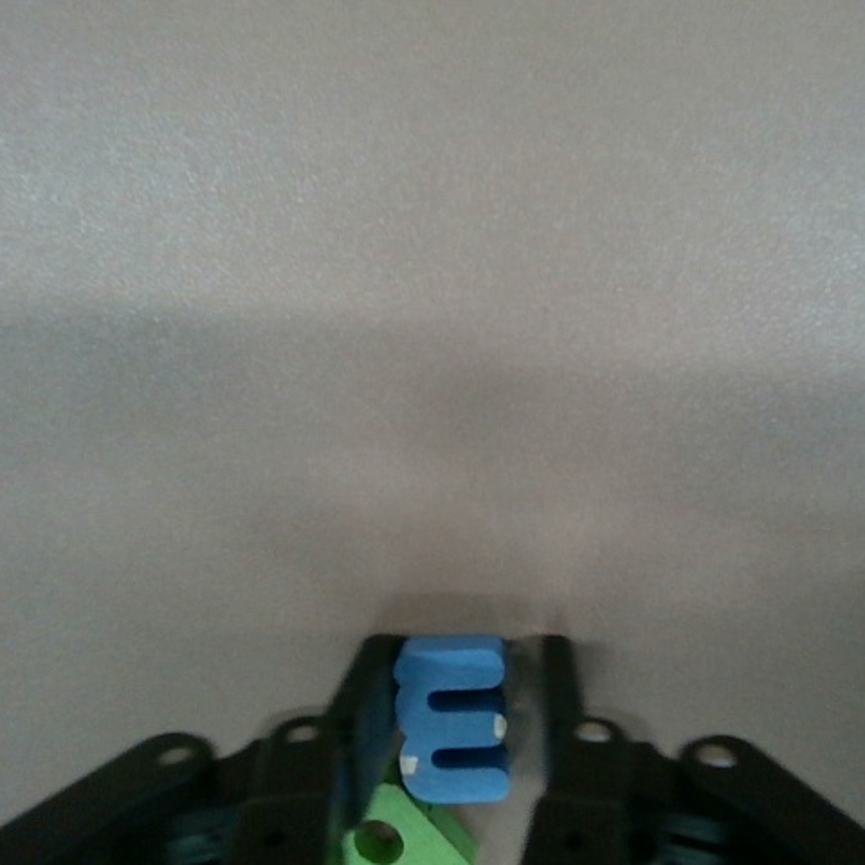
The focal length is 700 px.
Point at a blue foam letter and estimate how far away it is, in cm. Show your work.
Location: (455, 719)
Endpoints: (448, 636), (453, 801)
Size in the image = sqrt((453 - 448)**2 + (801 - 636)**2) = 165 px
Physical size ~ 3.6 cm
Distance = focal length * physical size / size in the image = 700 * 3.6 / 165 = 15.3 cm
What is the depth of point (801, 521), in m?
0.15
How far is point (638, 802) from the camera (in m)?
0.10
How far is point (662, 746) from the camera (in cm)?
15.7
